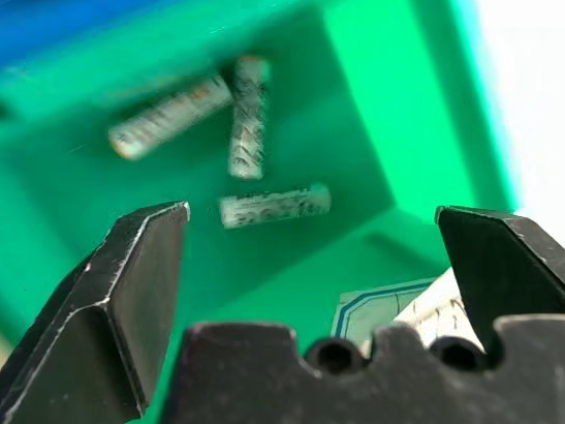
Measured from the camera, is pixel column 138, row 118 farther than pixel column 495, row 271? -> yes
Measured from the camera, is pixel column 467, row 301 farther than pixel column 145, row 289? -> yes
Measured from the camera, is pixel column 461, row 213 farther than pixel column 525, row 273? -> yes
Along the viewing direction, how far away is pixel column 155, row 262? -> about 3.0 inches
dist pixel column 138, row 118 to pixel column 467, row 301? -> about 5.9 inches
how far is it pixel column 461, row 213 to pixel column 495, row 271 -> about 0.7 inches
